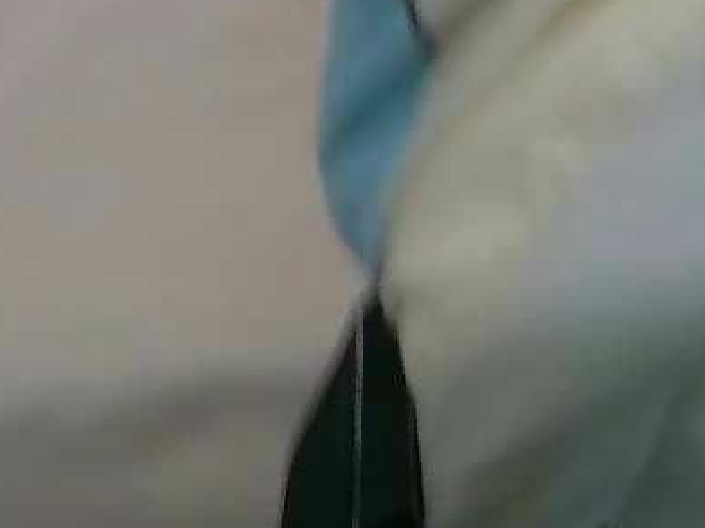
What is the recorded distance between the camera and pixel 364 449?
7.0cm

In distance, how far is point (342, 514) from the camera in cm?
6.7

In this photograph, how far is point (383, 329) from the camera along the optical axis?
0.077 meters

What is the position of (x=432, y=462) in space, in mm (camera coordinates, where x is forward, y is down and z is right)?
(71, 18, 8)

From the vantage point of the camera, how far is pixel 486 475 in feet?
0.233

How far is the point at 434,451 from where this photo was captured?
71 mm

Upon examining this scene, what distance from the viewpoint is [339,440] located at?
0.072 m

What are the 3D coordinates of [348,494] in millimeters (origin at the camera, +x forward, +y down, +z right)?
(68, 21, 0)

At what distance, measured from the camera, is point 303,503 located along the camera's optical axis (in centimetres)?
7.1

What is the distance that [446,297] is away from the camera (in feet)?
0.246
